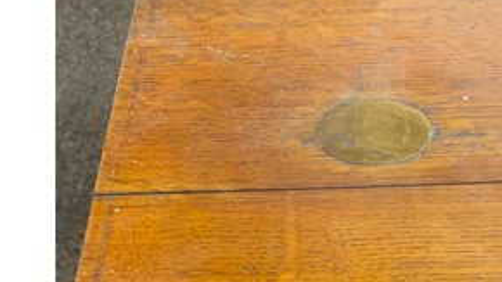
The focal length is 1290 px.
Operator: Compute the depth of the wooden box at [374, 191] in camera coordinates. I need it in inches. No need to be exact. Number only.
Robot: 22
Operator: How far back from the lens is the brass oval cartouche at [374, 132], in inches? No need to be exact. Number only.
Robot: 23
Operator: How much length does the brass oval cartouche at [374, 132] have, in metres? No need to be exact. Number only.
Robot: 0.05
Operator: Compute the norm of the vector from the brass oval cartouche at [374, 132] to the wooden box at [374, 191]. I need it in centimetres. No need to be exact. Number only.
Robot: 4
